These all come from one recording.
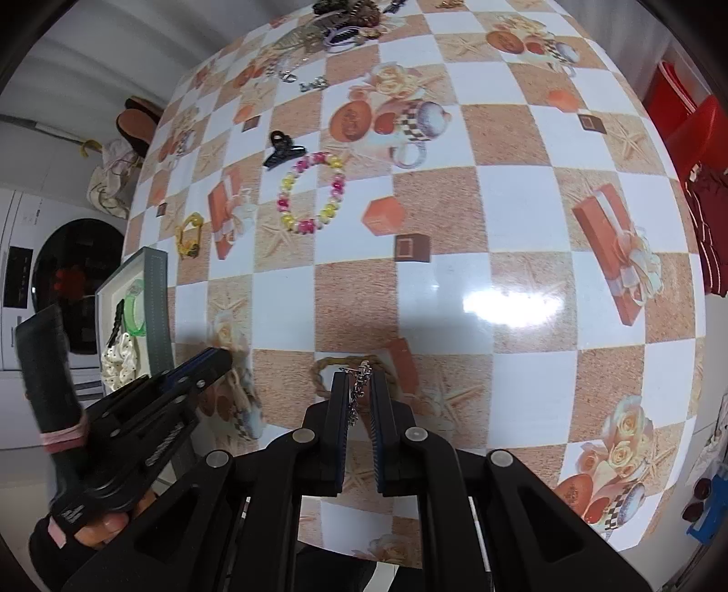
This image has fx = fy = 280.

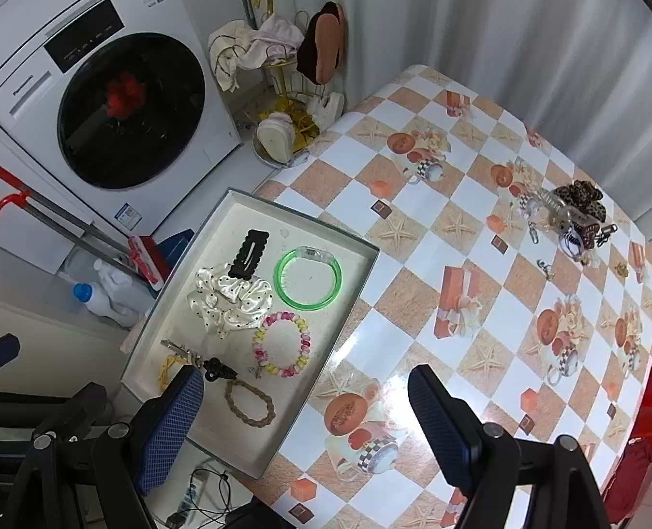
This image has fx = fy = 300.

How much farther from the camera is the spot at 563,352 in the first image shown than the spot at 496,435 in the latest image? 7.9 centimeters
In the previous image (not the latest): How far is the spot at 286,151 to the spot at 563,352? 27.4 centimeters
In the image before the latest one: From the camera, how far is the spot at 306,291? 21.5 centimeters
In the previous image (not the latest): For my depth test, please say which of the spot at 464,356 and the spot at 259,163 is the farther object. The spot at 259,163
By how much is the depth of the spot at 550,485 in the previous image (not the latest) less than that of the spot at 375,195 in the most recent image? 26.3 centimeters
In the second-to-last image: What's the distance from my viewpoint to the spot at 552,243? 15.2 centimeters
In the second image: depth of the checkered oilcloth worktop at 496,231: 38.0 centimeters
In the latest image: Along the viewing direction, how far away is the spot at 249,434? 29.0 centimeters
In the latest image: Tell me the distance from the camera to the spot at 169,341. 32.7 centimeters
